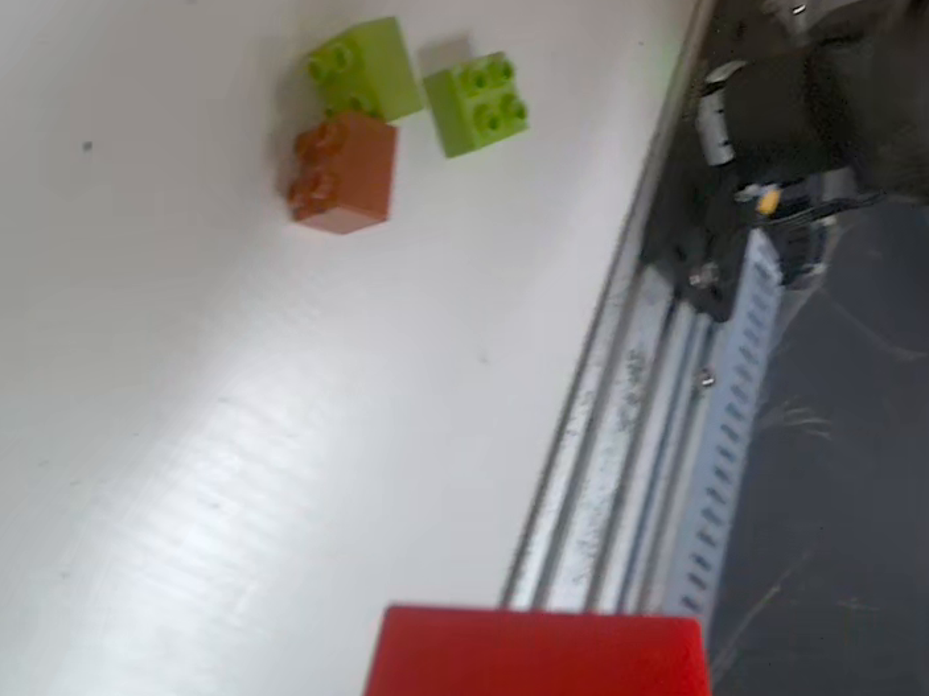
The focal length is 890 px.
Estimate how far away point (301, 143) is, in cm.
29.9
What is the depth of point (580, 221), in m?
0.406
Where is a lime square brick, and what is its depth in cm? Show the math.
Location: (364, 68)
Edges: (318, 93), (410, 59)
Size in the image = √((410 − 318)² + (93 − 59)²) = 98 px
Physical size ≈ 3.4 cm
Depth = focal length × physical size / size in the image = 890 × 3.4 / 98 = 30.9 cm
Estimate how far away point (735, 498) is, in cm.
45.7
